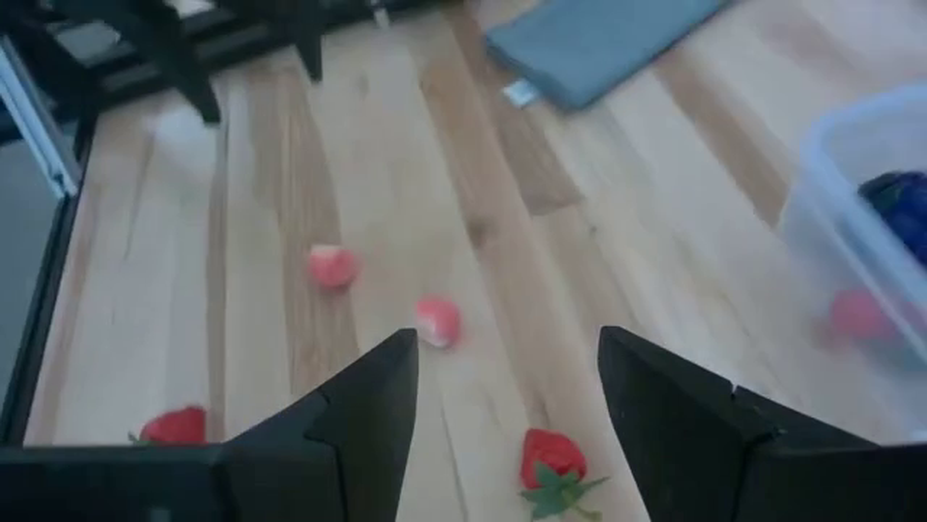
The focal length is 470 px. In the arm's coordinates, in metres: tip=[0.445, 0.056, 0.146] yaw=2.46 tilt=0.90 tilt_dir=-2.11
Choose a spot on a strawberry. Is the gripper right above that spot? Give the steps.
Strawberry: pixel (552, 463)
Spot straight below the gripper: (538, 445)
Offset right in the picture ~ 0.006 m
Offset up in the picture ~ -0.009 m
Picture right, in the arm's axes = (cos(yaw), sin(yaw)) = (cos(2.46), sin(2.46)) = (-0.777, 0.630)
Picture up, in the arm's axes = (-sin(yaw), cos(yaw)) = (-0.630, -0.777)
Move = offset right * picture right + offset up * picture up = 0.006 * (-0.777, 0.630) + (-0.009) * (-0.630, -0.777) = (0.001, 0.011) m
Target = tip + move = (0.445, 0.056) + (0.001, 0.011) = (0.446, 0.067) m
Distance to move = sqrt(0.001**2 + 0.011**2) = 0.011 m
Lined up (within 0.02 m)? 0.011 < 0.02, so yes
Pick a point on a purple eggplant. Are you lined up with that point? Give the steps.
Purple eggplant: pixel (895, 196)
Spot straight below the gripper: (538, 445)
Offset right in the picture ~ 0.187 m
Offset up in the picture ~ 0.108 m
Picture right, in the arm's axes = (cos(yaw), sin(yaw)) = (cos(2.46), sin(2.46)) = (-0.777, 0.630)
Picture up, in the arm's axes = (-sin(yaw), cos(yaw)) = (-0.630, -0.777)
Move = offset right * picture right + offset up * picture up = 0.187 * (-0.777, 0.630) + 0.108 * (-0.630, -0.777) = (-0.213, 0.034) m
Target = tip + move = (0.445, 0.056) + (-0.213, 0.034) = (0.232, 0.090) m
Distance to move = sqrt((-0.213)**2 + 0.034**2) = 0.216 m
Lined up (within 0.02 m)? 0.216 >= 0.02, so no
